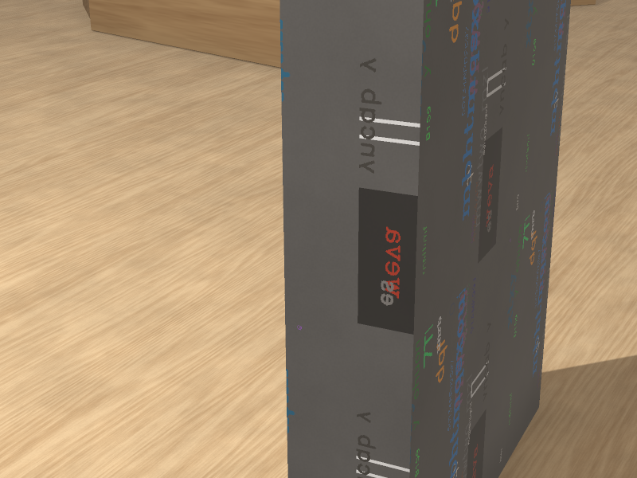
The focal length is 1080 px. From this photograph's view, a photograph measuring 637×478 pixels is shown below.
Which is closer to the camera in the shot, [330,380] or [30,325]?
[330,380]

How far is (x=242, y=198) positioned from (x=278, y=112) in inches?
12.10

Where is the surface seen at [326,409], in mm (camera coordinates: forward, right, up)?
(422, 3, -66)

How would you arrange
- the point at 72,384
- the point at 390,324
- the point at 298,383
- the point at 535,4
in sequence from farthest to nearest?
1. the point at 72,384
2. the point at 535,4
3. the point at 298,383
4. the point at 390,324

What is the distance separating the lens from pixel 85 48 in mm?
1612

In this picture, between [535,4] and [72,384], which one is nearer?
[535,4]

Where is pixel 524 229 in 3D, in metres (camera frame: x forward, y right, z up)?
(0.521, 0.099, 0.004)

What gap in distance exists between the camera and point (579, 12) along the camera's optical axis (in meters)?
1.901

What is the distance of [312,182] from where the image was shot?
1.282ft

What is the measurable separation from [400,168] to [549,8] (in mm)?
169

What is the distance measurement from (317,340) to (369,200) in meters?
0.063

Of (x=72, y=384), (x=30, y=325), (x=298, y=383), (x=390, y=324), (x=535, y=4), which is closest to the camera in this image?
(x=390, y=324)

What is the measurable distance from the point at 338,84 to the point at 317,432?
0.462ft

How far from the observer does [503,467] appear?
56.0 cm

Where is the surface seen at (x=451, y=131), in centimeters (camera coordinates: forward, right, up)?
(39.6, 4.9, 4.0)

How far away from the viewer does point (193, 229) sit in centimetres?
89.3

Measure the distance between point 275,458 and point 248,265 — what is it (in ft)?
0.881

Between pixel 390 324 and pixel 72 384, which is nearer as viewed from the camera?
pixel 390 324

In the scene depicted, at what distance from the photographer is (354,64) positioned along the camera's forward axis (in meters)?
0.368

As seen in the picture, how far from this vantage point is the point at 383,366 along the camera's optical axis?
0.403m

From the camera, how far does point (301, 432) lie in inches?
16.97

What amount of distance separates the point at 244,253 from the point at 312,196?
455 millimetres

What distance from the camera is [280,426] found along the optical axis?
0.602m
